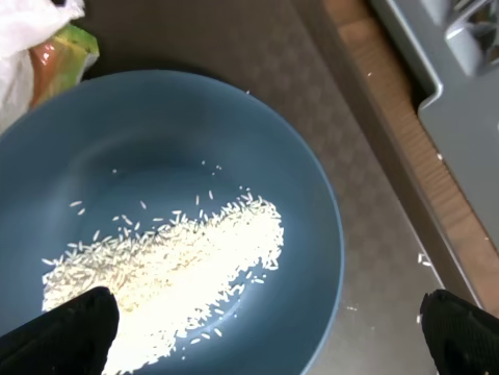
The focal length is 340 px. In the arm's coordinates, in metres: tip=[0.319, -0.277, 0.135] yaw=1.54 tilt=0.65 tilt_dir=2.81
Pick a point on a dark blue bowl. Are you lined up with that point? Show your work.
Dark blue bowl: pixel (140, 123)
Where the gripper would land if lowered straight down: (222, 270)
Offset right in the picture ≈ -0.056 m
Offset up in the picture ≈ 0.092 m
Picture right, in the arm's axes = (cos(yaw), sin(yaw)) = (cos(1.54), sin(1.54)) = (0.031, 1.000)
Picture up, in the arm's axes = (-sin(yaw), cos(yaw)) = (-1.000, 0.031)
Move = offset right · picture right + offset up · picture up = -0.056 · (0.031, 1.000) + 0.092 · (-1.000, 0.031) = (-0.094, -0.053) m
New position = tip + move = (0.319, -0.277) + (-0.094, -0.053) = (0.225, -0.330) m
Length of the move = √((-0.094)² + (-0.053)²) = 0.108 m
Lined up (within 0.02 m)? 0.108 ≥ 0.02, so no
